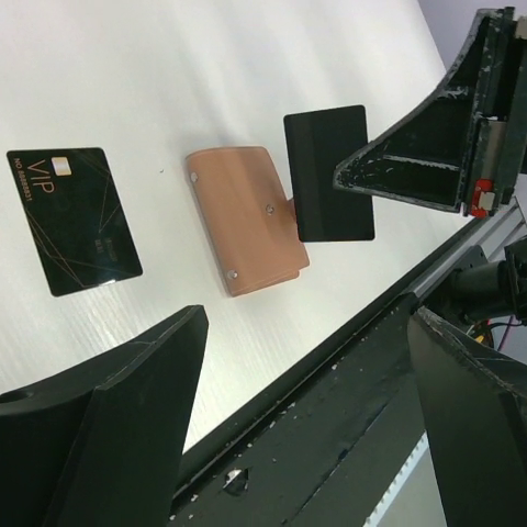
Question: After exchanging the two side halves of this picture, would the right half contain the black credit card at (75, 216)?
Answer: Yes

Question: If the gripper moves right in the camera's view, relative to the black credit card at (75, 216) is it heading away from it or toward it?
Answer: Away from it

